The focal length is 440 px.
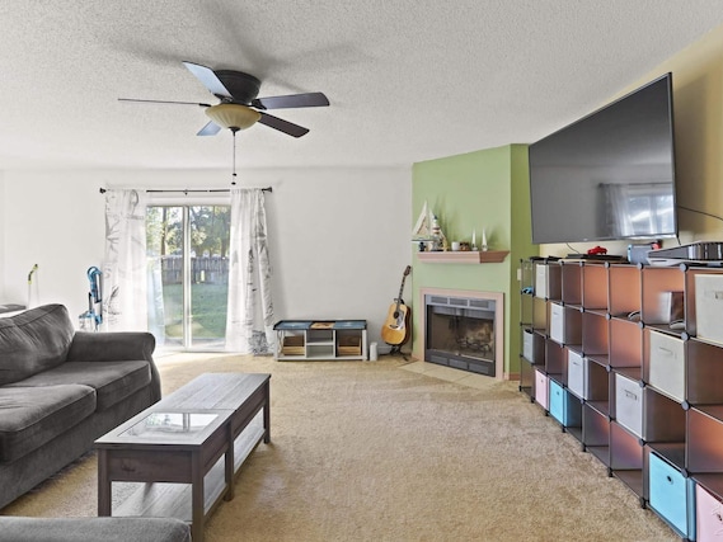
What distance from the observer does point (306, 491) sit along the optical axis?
2.30 meters

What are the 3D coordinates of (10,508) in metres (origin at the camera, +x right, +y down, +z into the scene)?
(-1.70, 1.15, 2.22)

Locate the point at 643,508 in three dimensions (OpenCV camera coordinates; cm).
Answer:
(136, 115, 210)

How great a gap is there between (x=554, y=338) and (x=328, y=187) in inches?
130

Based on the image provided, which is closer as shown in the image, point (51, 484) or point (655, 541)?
point (655, 541)

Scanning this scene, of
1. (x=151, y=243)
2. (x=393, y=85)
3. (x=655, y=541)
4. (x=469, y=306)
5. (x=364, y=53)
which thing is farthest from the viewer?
(x=151, y=243)

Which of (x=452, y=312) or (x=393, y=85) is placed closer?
(x=393, y=85)

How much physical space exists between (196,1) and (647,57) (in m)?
2.35

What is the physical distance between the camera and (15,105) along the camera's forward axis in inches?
127

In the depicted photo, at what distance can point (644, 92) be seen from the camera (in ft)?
7.40

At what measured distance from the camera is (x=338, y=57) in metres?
2.44

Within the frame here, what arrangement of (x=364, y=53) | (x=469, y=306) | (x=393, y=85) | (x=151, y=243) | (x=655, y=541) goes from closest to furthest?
(x=655, y=541), (x=364, y=53), (x=393, y=85), (x=469, y=306), (x=151, y=243)

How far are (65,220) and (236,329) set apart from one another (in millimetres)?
2499

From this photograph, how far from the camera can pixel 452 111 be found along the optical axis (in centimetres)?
329

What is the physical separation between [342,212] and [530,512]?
3988mm

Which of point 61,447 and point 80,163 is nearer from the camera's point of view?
point 61,447

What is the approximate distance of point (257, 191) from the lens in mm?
5432

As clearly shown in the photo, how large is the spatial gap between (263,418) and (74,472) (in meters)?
1.06

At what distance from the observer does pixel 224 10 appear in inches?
78.2

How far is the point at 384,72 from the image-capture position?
8.62 feet

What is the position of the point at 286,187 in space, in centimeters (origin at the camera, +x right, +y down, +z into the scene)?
(-92, -103, 549)

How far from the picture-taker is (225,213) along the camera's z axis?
222 inches

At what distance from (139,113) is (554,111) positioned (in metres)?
3.12
